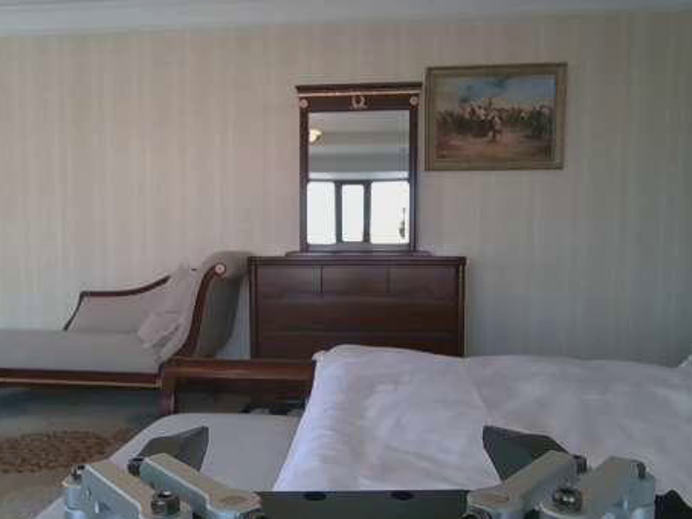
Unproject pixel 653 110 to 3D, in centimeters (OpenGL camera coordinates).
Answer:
(174.6, 84.4, -358.1)

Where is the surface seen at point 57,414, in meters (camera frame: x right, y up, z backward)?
(-1.575, -0.844, -3.140)

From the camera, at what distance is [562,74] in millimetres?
3598

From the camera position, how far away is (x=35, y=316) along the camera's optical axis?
3.778m

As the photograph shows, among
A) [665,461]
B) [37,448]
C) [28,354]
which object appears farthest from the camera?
[28,354]

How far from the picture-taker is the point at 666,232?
3581mm

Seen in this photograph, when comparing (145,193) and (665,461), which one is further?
(145,193)

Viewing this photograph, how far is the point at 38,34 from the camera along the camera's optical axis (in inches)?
147.62

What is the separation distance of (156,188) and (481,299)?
210.8 cm

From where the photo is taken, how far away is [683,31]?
11.706 feet

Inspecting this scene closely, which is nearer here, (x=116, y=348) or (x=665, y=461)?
(x=665, y=461)

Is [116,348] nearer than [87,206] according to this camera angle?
Yes

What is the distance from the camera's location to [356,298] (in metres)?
3.199

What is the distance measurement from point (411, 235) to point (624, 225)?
1227mm

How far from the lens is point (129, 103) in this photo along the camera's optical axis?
3729 millimetres

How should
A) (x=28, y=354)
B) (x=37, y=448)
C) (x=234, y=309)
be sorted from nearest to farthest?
(x=37, y=448), (x=28, y=354), (x=234, y=309)

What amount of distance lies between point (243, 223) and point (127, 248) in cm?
76.2

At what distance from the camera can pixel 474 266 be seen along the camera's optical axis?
3641 millimetres

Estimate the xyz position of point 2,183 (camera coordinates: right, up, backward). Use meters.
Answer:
(-2.209, 0.487, -3.775)

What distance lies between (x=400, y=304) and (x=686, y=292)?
5.672 feet

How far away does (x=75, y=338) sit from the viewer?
10.921 feet

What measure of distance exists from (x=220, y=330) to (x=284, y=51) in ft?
5.623

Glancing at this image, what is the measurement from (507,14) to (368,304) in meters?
1.884
